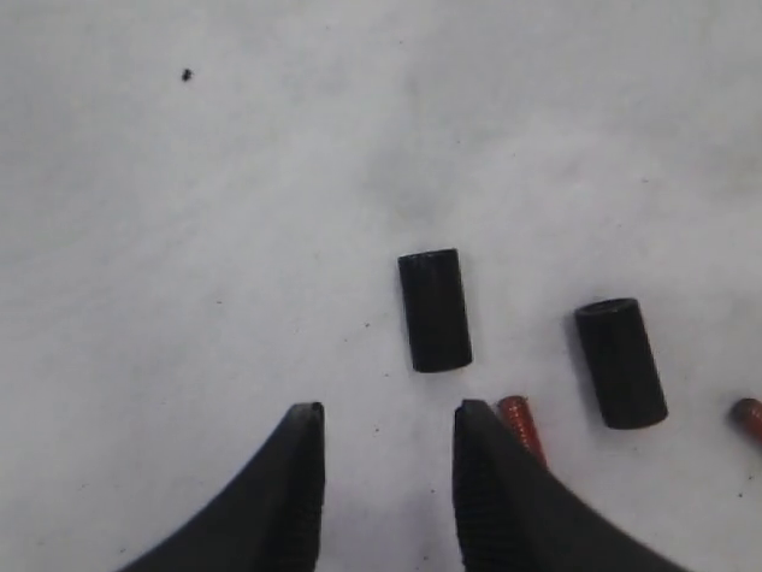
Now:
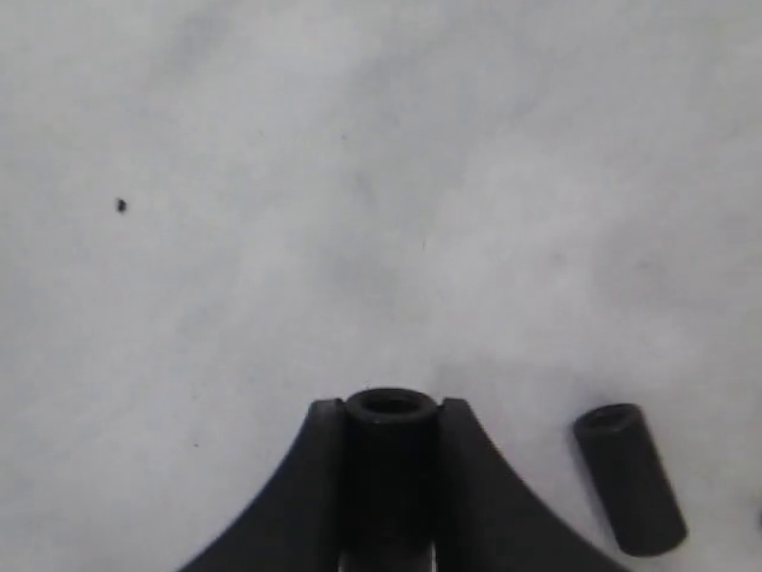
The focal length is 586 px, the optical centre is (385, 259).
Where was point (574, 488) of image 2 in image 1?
[566, 374]
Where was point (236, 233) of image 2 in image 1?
[295, 121]
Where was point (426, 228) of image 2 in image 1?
[463, 132]
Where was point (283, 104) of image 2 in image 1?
[352, 11]
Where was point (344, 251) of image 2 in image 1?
[389, 146]
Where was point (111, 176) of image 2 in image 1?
[188, 59]
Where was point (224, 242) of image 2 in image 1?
[283, 129]
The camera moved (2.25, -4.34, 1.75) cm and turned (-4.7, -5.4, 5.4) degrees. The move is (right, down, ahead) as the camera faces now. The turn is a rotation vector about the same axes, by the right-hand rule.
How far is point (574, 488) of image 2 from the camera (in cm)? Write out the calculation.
Match in image 1: (566, 374)
Lens distortion: small
Corrected for the turn = (566, 374) rotated by (4.7, 5.4, -5.4) degrees = (634, 307)
Parallax in y = 307 - 488 = -181 px
Pixels from centre = 307 - 259 = 48 px
Depth = (focal length * move down - pixels from centre * move ahead) / parallax = (586 * (-4.34) - 48 * 1.75) / (-181) = (-2543.24 - 84) / (-181) = -2627.24 / (-181) = 14.5 cm
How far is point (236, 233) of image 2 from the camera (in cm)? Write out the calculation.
Match in image 1: (295, 121)
Lens distortion: small
Corrected for the turn = (295, 121) rotated by (4.7, 5.4, -5.4) degrees = (335, 78)
Parallax in y = 78 - 233 = -155 px
Pixels from centre = 78 - 259 = -181 px
Depth = (focal length * move down - pixels from centre * move ahead) / parallax = (586 * (-4.34) - (-181) * 1.75) / (-155) = (-2543.24 - (-316.75)) / (-155) = -2226.49 / (-155) = 14.4 cm
